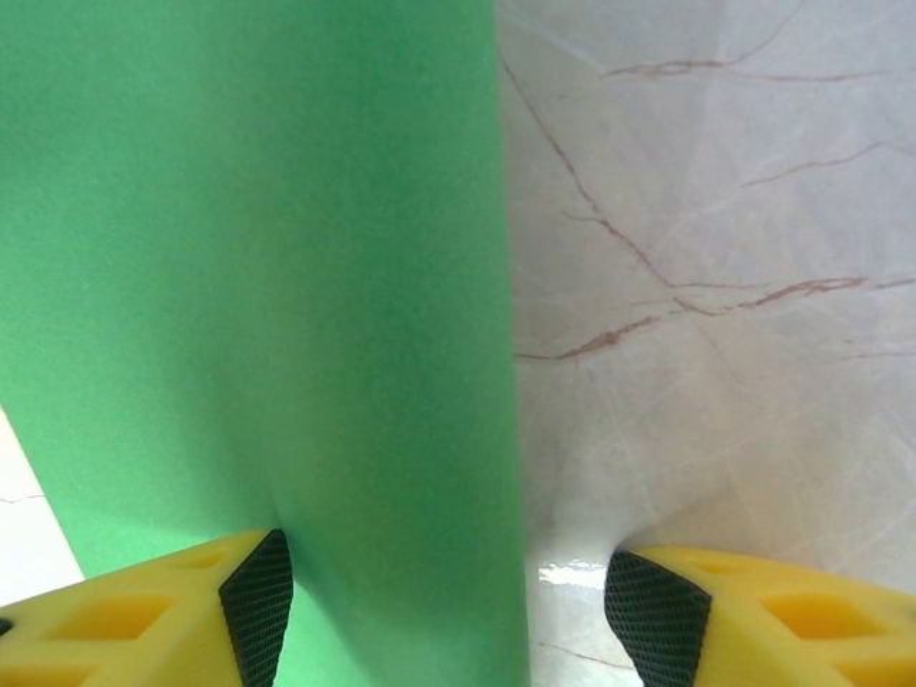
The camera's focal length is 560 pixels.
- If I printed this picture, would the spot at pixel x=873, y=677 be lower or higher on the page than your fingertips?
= lower
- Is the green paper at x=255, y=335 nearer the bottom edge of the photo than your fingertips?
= no
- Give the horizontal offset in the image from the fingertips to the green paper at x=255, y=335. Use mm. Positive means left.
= 28
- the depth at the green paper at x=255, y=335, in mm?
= 76
